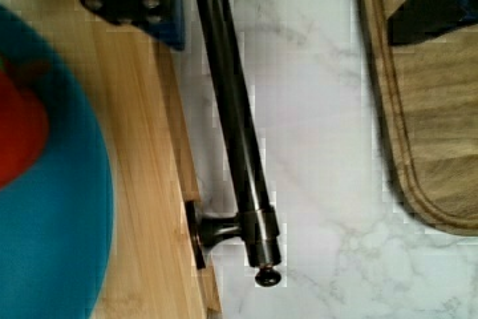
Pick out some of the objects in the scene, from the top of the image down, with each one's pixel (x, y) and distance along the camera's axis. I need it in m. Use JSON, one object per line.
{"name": "wooden cutting board", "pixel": [128, 77], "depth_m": 0.220}
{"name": "wooden cutting board", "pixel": [428, 92], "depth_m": 0.326}

